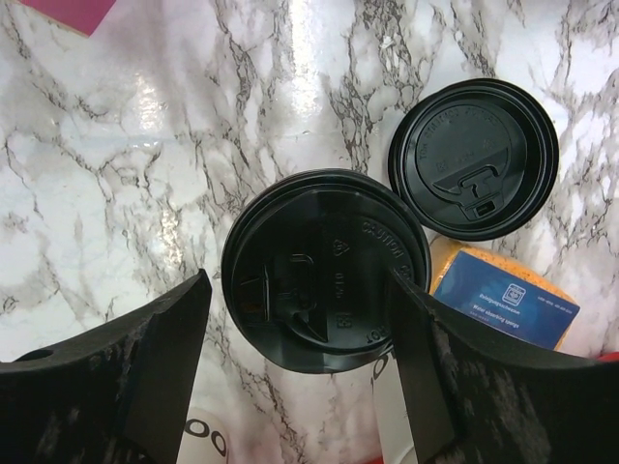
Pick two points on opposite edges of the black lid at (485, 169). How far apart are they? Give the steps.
Physical size ≈ 9.3 cm
Opposite edges: (425, 98), (528, 219)
Size in pixels = √((528 − 425)² + (219 − 98)²) = 159 px
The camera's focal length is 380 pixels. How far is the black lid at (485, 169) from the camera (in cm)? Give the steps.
Distance from the camera = focal length × physical size / size in pixels = 380 × 9.3 / 159 = 22.2 cm
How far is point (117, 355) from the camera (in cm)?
8.0
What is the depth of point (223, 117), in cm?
24.9
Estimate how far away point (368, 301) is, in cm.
15.6
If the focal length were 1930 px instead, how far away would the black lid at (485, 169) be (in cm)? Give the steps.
Distance from the camera = focal length × physical size / size in pixels = 1930 × 9.3 / 159 = 112.9 cm
